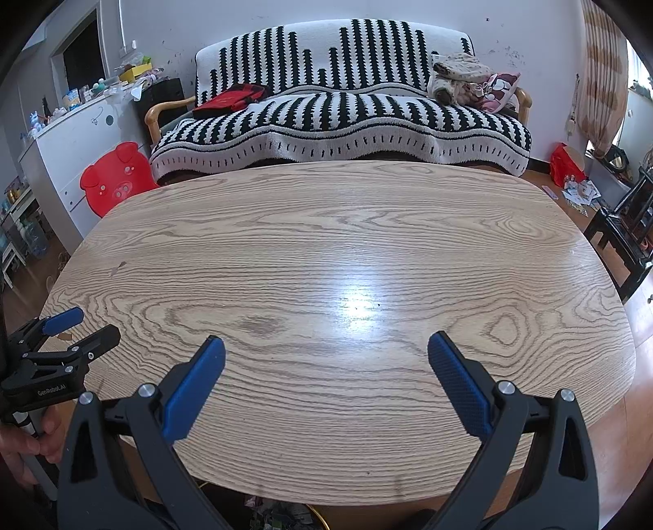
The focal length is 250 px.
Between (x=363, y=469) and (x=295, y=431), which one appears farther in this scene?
(x=295, y=431)

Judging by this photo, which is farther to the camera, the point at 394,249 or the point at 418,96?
the point at 418,96

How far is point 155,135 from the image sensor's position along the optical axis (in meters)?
0.825

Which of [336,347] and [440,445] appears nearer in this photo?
[440,445]

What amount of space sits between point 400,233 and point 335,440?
0.259m

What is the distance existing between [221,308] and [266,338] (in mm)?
69

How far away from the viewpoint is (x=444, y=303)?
0.803 ft

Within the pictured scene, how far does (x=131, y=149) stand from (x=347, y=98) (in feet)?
3.073

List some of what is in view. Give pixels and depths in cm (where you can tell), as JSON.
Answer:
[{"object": "sofa", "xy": [339, 122], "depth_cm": 75.2}, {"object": "red pig-shaped stool", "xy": [112, 182]}]

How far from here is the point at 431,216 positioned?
0.344 metres

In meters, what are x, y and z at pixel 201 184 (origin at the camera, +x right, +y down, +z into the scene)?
(-0.282, -0.185, 0.489)

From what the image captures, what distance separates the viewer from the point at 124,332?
242mm

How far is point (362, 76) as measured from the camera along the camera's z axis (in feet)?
3.241

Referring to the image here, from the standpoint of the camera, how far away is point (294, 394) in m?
0.196

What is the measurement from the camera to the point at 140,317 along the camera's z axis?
25.7 centimetres

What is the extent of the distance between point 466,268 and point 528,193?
329mm

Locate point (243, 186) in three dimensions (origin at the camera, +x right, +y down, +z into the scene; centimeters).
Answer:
(-16.4, -15.7, 45.2)

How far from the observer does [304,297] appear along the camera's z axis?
26.6 centimetres
